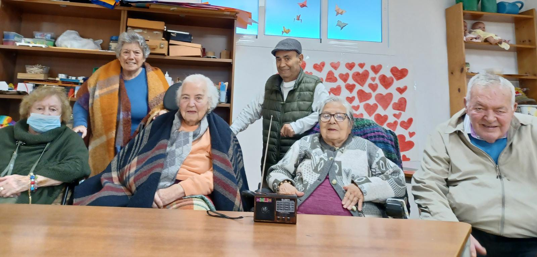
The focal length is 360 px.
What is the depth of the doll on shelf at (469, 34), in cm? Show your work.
Opposite edges: (465, 21), (465, 41)
True size ~ 23.3 cm
Apparent size = 41 - 21 = 20 px
Depth = focal length * true size / apparent size = 360 * 23.3 / 20 = 419.4 cm
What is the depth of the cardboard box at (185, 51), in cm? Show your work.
Opposite edges: (168, 50), (202, 51)
True size ~ 31.2 cm
Apparent size = sqrt((202 - 168)**2 + (51 - 50)**2) = 34 px
Depth = focal length * true size / apparent size = 360 * 31.2 / 34 = 330.4 cm
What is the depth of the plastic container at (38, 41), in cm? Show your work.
Opposite edges: (22, 40), (54, 43)
True size ~ 29.2 cm
Apparent size = sqrt((54 - 22)**2 + (43 - 40)**2) = 32 px
Depth = focal length * true size / apparent size = 360 * 29.2 / 32 = 328.5 cm
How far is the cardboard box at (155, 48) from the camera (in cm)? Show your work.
Opposite edges: (146, 42), (168, 43)
True size ~ 20.2 cm
Apparent size = sqrt((168 - 146)**2 + (43 - 42)**2) = 22 px
Depth = focal length * true size / apparent size = 360 * 20.2 / 22 = 330.5 cm
